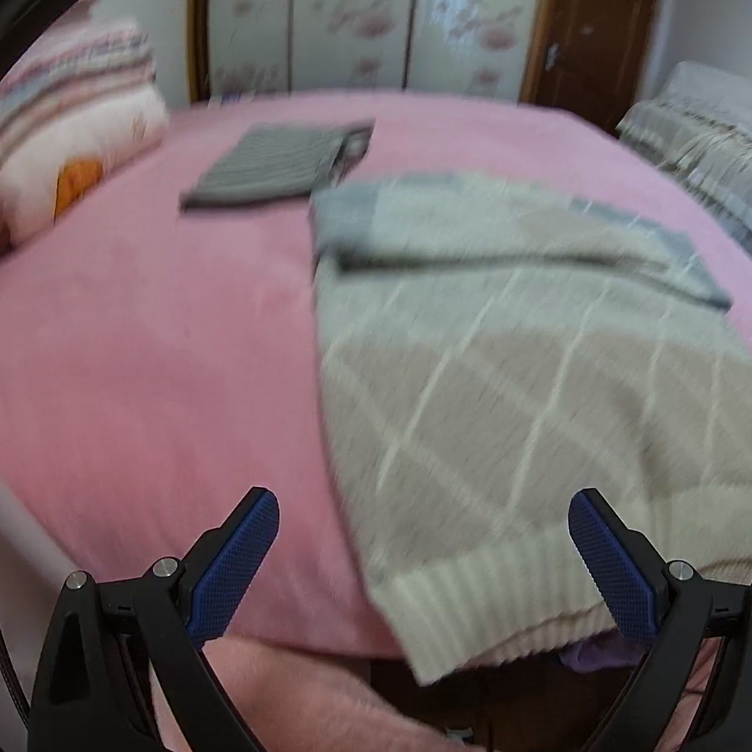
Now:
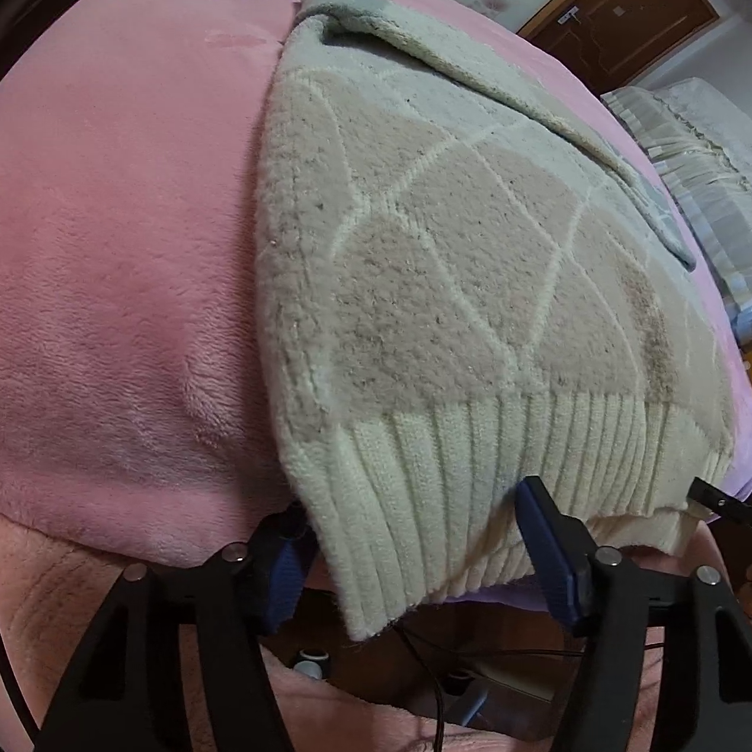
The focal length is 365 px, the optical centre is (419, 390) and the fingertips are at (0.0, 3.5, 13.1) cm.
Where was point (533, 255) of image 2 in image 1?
[516, 431]
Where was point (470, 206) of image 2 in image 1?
[464, 415]
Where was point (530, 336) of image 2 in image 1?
[512, 497]
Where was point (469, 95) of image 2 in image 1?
[462, 280]
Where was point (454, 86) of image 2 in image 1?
[447, 277]
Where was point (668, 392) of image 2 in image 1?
[663, 486]
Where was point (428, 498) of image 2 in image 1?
[455, 603]
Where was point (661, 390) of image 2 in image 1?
[655, 486]
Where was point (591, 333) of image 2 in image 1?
[567, 474]
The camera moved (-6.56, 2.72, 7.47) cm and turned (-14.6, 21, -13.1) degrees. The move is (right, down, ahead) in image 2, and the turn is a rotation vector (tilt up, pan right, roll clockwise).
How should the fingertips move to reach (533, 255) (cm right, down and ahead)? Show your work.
Same point in image 1: (516, 431)
Lens distortion: large, but it mostly cancels out here
Corrected for the turn = (516, 431) rotated by (14.6, -21, 13.1) degrees = (379, 343)
Parallax in x = 379 − 533 = -154 px
Pixels from centre = 379 − 419 = -40 px
Depth = (focal length × move right − pixels from centre × move ahead) ÷ parallax = (365 × (-6.56) − (-40) × 7.47) ÷ (-154) = (-2394.4 − (-298.8)) ÷ (-154) = -2095.6 ÷ (-154) = 13.6 cm
Right of the camera ≈ 4.6 cm
Down from the camera ≈ -5.5 cm
From the fingertips = (right, down, depth) − fingertips = (4.6, -5.5, 13.6) − (0.0, 3.5, 13.1) = (4.6, -9.0, 0.5) cm
If I closed now, would that point be between the fingertips? no
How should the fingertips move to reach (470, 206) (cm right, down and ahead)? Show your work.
Same point in image 1: (464, 415)
Lens distortion: large, but it mostly cancels out here
Corrected for the turn = (464, 415) rotated by (14.6, -21, 13.1) degrees = (332, 314)
Parallax in x = 332 − 470 = -138 px
Pixels from centre = 332 − 419 = -87 px
Depth = (focal length × move right − pixels from centre × move ahead) ÷ parallax = (365 × (-6.56) − (-87) × 7.47) ÷ (-138) = (-2394.4 − (-649.89)) ÷ (-138) = -1744.51 ÷ (-138) = 12.6 cm
Right of the camera ≈ 2.0 cm
Down from the camera ≈ -7.0 cm
From the fingertips = (right, down, depth) − fingertips = (2.0, -7.0, 12.6) − (0.0, 3.5, 13.1) = (2.0, -10.5, -0.5) cm
If I closed now, would that point be between the fingertips? no
